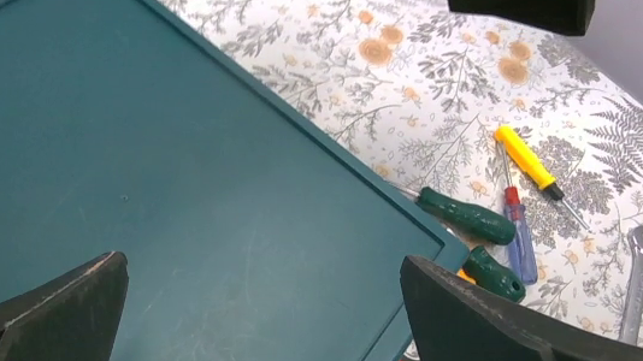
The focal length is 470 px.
In this image, is the big teal box seen at 69,125 less than 8 centimeters from the tips of the fingers? (Y/N)
N

